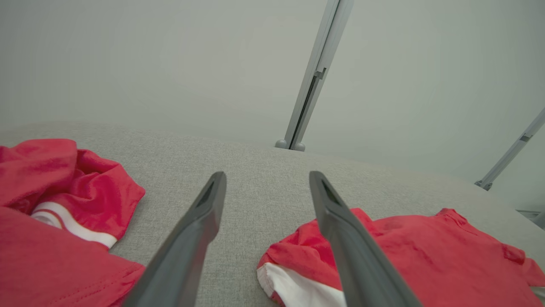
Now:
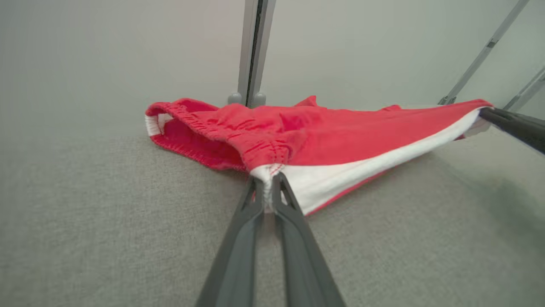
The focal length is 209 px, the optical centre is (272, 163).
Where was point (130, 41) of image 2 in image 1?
[224, 94]
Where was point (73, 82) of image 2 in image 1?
[181, 111]
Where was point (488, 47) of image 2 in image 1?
[521, 140]
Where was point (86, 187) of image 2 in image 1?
[199, 155]
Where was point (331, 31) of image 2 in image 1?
[364, 108]
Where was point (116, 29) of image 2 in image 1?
[218, 85]
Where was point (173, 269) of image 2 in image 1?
[236, 193]
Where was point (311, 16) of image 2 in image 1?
[349, 96]
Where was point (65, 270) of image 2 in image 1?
[190, 179]
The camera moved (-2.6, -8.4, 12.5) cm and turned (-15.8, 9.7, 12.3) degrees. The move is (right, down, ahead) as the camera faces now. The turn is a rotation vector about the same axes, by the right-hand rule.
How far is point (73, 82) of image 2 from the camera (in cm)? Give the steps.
Match in image 1: (181, 111)
Lens distortion: too large to triangulate
Depth ≈ 40.4 cm
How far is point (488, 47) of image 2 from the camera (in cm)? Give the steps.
Match in image 1: (521, 140)
Lens distortion: too large to triangulate
Depth ≈ 83.6 cm
